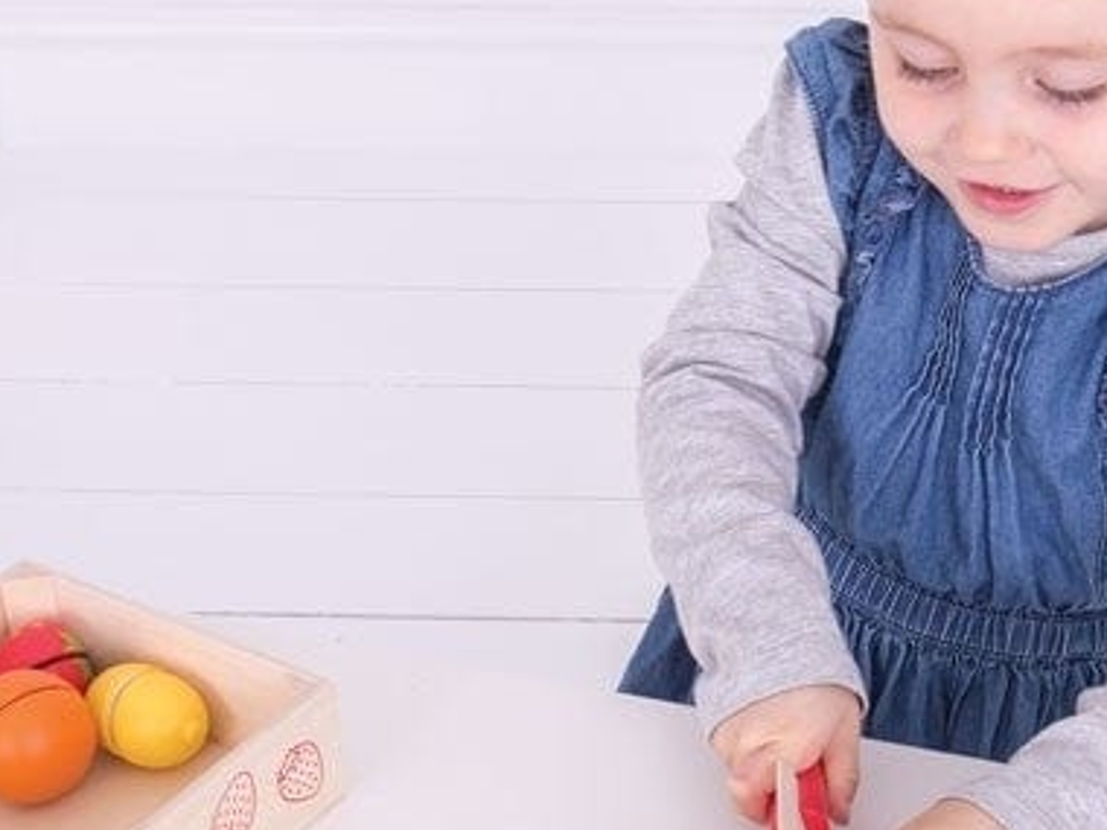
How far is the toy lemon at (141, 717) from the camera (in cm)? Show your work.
Opposite edges: (93, 717), (212, 717)
Real size: about 4.6 cm
Size in the image = 212 - 93 = 119 px
Focal length: about 2320 px
Distance from the camera = focal length * real size / size in the image = 2320 * 4.6 / 119 = 89.7 cm
